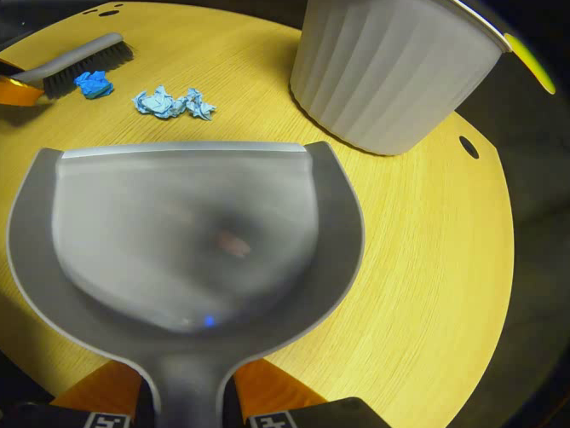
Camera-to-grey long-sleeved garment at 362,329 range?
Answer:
Not in view
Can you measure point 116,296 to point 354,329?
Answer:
20.5 centimeters
